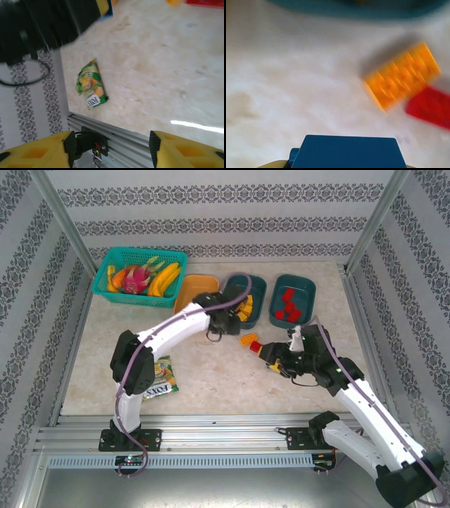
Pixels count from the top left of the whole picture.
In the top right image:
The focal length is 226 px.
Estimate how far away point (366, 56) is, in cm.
21.1
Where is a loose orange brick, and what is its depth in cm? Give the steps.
Position in the image: (402, 76)
Edge pixels: (373, 96), (433, 57)
Apparent size = √((433 - 373)² + (96 - 57)²) = 72 px
True size ≈ 6.3 cm
Depth = focal length × true size / apparent size = 226 × 6.3 / 72 = 19.8 cm
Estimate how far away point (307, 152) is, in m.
0.083
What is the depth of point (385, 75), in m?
0.193
